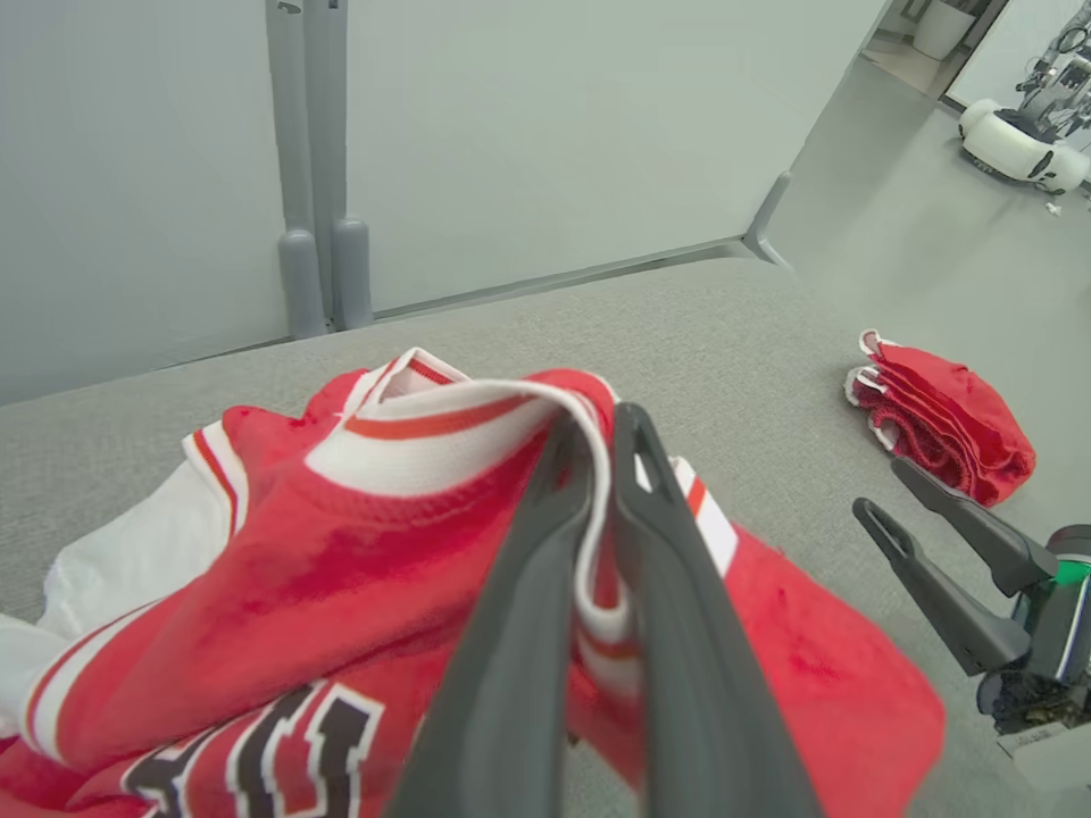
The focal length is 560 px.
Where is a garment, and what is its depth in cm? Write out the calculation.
Pixel: (942, 422)
Edge pixels: (858, 367), (1033, 471)
Apparent size = √((1033 - 858)² + (471 - 367)²) = 204 px
Actual size ≈ 15.6 cm
Distance = focal length · actual size / apparent size = 560 · 15.6 / 204 = 42.8 cm
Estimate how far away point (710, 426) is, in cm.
41.8
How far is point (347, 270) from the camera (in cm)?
67.3
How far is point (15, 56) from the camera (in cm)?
36.5
